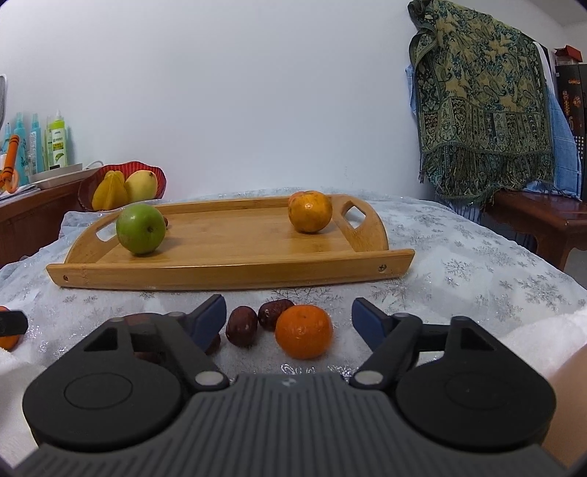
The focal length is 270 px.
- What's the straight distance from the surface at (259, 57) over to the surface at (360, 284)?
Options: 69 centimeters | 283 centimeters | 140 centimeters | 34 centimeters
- 69 centimeters
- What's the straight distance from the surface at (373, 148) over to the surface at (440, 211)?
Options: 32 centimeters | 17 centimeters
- 32 centimeters
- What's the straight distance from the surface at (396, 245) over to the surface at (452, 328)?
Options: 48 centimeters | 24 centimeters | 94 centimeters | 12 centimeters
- 24 centimeters
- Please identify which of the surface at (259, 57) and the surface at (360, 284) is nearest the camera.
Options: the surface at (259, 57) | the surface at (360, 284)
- the surface at (360, 284)
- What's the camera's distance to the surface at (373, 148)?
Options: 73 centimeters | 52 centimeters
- 73 centimeters
